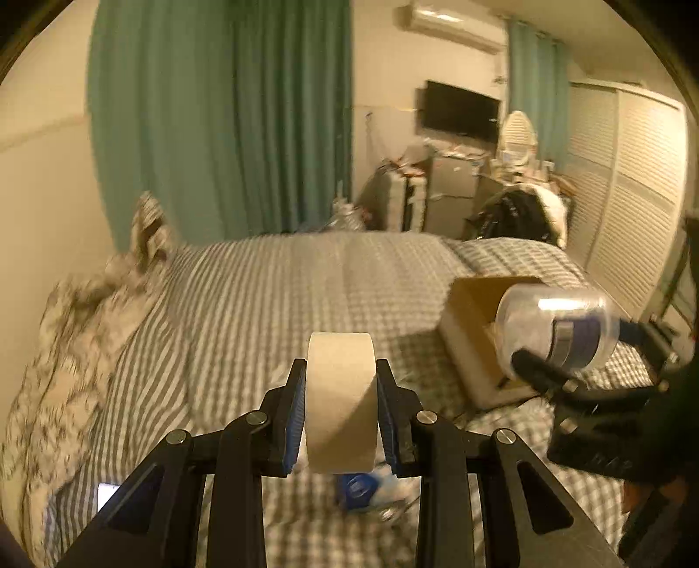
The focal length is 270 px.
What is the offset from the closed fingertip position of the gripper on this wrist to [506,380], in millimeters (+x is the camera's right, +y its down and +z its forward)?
(197, 61, 130)

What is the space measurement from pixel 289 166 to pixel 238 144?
477mm

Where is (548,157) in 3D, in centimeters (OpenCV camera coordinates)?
(209.1, -140.5, 177.3)

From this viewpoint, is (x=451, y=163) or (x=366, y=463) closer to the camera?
(x=366, y=463)

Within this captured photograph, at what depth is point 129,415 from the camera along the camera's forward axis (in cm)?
29.7

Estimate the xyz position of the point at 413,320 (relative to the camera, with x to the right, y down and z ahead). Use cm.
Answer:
(13.6, 4.0, 47.3)

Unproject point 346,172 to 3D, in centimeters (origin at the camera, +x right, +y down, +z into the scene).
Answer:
(6.2, -105.6, 207.6)

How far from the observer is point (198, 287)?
0.546m

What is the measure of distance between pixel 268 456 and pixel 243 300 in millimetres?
479

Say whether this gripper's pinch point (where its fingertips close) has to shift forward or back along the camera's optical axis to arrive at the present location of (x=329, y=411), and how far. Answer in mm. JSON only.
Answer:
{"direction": "back", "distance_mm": 28}

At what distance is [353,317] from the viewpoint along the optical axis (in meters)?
0.483

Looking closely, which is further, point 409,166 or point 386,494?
point 409,166

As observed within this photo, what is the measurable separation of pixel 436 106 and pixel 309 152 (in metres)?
1.130

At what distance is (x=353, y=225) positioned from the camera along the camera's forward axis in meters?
1.682

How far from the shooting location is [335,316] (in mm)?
484

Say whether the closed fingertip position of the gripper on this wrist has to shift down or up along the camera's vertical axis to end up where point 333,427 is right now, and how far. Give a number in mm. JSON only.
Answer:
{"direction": "down", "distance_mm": 18}

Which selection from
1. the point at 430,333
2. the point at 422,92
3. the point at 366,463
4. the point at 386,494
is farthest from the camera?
the point at 422,92

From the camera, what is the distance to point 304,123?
1804 millimetres

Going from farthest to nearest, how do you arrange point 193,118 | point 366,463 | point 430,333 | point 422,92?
point 422,92, point 193,118, point 430,333, point 366,463

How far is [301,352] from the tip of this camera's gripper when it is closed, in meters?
0.300

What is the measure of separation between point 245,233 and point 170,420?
2102 millimetres

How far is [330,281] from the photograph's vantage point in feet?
1.833

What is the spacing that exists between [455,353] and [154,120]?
128.6cm

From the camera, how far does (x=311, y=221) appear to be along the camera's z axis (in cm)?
228.8

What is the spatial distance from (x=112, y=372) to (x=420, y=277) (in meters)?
0.646

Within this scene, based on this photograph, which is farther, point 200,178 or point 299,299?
point 200,178

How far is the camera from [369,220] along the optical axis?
6.538ft
